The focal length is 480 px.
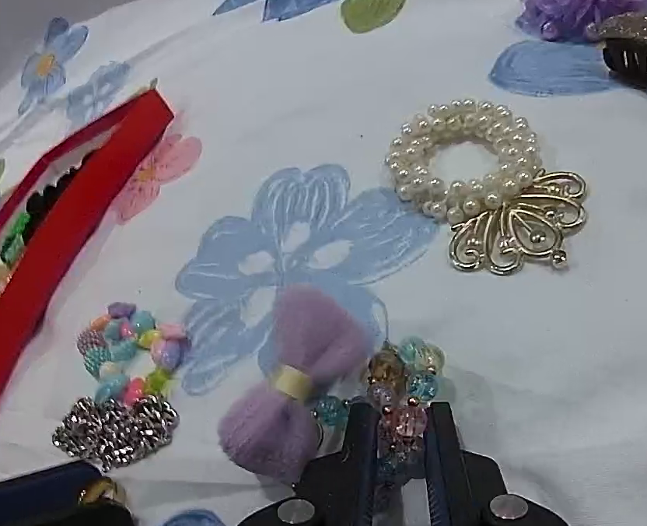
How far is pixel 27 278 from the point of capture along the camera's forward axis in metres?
0.239

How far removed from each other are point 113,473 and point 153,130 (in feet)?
0.807

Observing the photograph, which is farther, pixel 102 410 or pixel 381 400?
pixel 102 410

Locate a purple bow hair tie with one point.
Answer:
(292, 383)

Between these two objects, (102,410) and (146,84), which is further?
(146,84)

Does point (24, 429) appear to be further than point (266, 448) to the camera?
Yes

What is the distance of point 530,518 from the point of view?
6.8cm

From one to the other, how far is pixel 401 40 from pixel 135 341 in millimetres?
218

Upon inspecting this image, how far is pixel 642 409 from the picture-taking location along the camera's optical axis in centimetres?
9.2

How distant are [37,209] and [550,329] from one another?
355mm

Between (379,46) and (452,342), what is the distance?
0.204 m

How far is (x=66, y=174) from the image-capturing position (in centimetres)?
33.3

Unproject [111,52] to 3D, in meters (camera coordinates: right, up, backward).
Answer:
(-0.258, 0.248, -0.490)

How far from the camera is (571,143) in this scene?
0.155 m

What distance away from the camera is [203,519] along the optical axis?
0.119 metres

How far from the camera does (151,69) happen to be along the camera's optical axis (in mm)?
416

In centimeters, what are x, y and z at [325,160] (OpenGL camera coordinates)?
(0.0, 4.6, -21.3)

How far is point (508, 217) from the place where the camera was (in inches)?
5.84
